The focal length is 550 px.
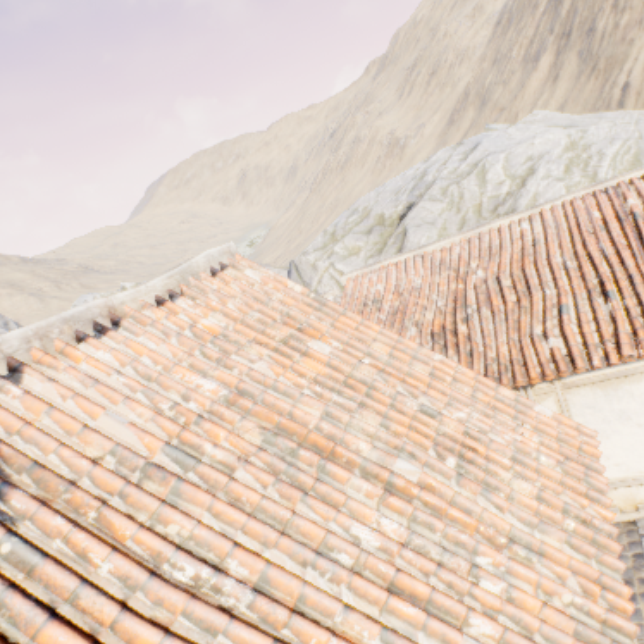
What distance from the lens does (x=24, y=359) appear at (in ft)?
11.6

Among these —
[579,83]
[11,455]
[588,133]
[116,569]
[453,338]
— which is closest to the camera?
[116,569]

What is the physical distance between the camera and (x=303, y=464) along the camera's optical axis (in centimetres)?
360

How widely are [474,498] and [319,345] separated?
191cm

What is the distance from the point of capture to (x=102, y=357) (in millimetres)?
3866

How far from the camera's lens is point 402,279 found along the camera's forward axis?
10.5 meters

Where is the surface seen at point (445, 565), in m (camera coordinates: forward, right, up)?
(3.25, 0.76, -1.51)

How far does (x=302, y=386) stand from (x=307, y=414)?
1.22 ft

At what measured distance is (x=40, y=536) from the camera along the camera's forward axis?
255 centimetres

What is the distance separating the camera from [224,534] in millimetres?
2908

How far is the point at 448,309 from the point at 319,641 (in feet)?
23.0

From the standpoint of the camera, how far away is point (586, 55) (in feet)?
147

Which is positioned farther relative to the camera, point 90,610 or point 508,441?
point 508,441

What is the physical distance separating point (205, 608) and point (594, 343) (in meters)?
6.13

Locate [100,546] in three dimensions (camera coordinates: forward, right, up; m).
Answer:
(2.54, -1.04, -1.06)

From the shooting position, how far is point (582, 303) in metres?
7.59

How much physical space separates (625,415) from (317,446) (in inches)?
230

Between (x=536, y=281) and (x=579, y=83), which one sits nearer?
(x=536, y=281)

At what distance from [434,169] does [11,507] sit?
74.6ft

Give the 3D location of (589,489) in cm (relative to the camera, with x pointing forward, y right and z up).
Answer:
(441, 223, -141)

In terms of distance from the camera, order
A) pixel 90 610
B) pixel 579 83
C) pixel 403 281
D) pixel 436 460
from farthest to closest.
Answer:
pixel 579 83 → pixel 403 281 → pixel 436 460 → pixel 90 610

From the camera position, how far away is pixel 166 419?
3.45m

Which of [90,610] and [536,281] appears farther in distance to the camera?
[536,281]
